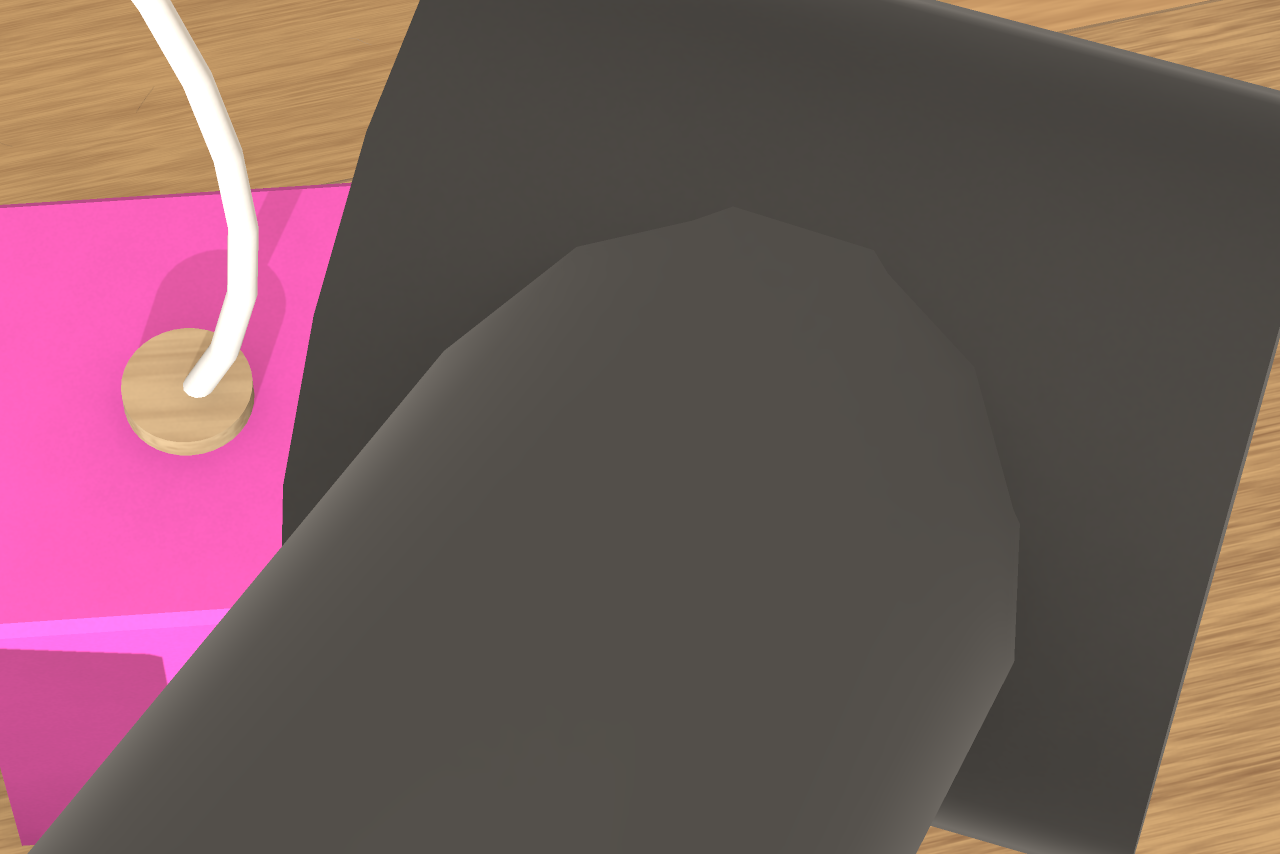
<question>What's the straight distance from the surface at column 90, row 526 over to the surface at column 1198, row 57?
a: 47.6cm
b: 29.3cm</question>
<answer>b: 29.3cm</answer>
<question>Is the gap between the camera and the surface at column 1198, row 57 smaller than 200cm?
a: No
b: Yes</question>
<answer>b: Yes</answer>
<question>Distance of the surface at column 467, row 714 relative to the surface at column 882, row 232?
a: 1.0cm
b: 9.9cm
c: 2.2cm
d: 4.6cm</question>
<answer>b: 9.9cm</answer>
